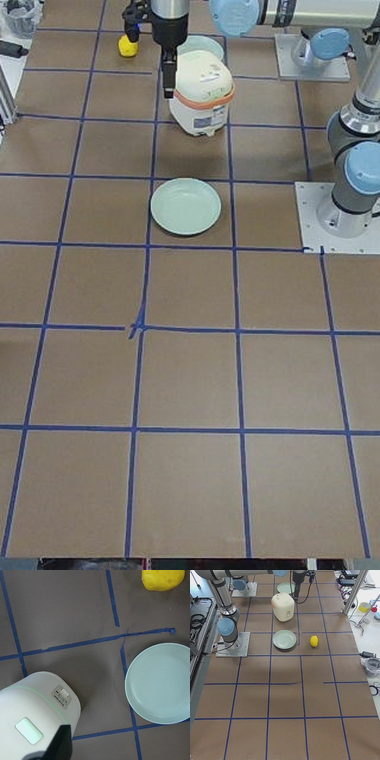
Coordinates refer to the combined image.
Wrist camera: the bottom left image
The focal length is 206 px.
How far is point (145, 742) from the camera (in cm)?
53.0
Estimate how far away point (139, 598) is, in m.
0.47
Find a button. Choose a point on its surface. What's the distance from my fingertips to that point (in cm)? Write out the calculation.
Where the fingertips would meet: pixel (132, 727), depth ≈ 16.0 cm
Button: pixel (29, 730), depth ≈ 32.8 cm
Ahead = object depth - fingertip depth = 32.8 - 16.0 = 16.8 cm
Right of the fingertips ≈ -15.2 cm
Down from the fingertips ≈ 6.4 cm
Total distance = √(ahead² + right² + down²) = √(16.8² + (-15.2)² + 6.4²) = 23.5 cm
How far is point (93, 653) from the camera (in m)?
0.49
